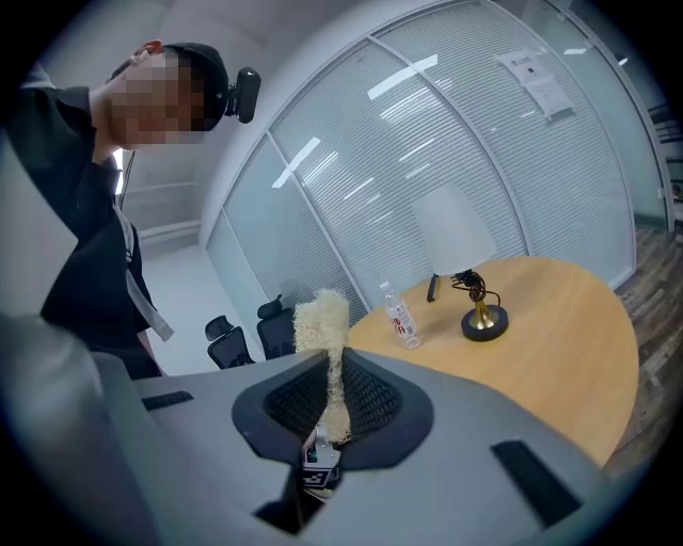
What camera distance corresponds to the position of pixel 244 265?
5.589ft

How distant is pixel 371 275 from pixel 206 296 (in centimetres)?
242.1

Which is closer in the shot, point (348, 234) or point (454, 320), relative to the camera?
point (454, 320)

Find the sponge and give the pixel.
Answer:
(319,319)

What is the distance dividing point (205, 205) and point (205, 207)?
0.102 ft

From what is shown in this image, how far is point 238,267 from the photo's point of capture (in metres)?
1.78

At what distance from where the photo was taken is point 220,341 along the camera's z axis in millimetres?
1214

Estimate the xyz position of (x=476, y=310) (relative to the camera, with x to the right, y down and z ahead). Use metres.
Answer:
(0.354, 0.110, 0.343)

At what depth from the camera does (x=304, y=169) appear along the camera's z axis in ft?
3.47

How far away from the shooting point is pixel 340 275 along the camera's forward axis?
121.5 centimetres

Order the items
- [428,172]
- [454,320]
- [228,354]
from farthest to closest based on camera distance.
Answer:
[228,354] > [428,172] > [454,320]

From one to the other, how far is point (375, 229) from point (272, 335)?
1.25m

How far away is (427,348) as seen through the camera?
1.363 ft

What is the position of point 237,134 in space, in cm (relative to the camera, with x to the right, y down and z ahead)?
(-109.5, -141.4, 121.7)

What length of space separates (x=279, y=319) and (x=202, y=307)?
1.57 meters

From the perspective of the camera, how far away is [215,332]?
1.22 m

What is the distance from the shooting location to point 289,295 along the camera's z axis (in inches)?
60.62

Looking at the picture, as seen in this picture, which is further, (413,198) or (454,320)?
(413,198)
